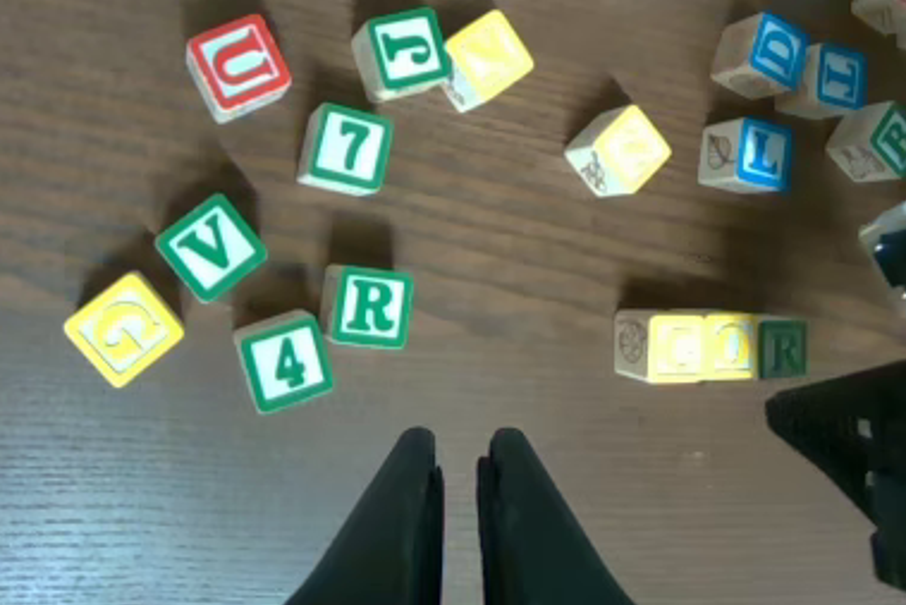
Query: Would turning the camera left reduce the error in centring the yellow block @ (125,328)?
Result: Yes
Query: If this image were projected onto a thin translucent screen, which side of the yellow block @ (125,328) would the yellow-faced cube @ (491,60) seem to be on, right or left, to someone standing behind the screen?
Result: Left
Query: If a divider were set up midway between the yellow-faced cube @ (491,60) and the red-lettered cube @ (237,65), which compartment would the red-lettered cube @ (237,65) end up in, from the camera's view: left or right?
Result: Left
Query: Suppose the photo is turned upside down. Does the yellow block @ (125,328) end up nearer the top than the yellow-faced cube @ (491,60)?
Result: Yes
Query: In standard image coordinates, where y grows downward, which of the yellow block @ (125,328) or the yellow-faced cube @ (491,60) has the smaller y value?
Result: The yellow-faced cube
